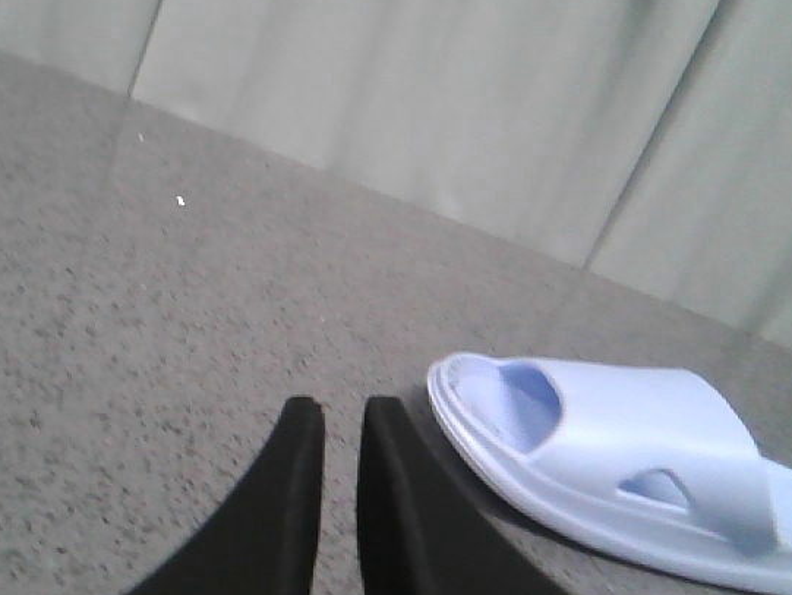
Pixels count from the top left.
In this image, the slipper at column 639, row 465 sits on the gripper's right.
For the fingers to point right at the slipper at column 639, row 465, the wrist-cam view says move down.
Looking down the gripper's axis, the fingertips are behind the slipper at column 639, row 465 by 13.0cm.
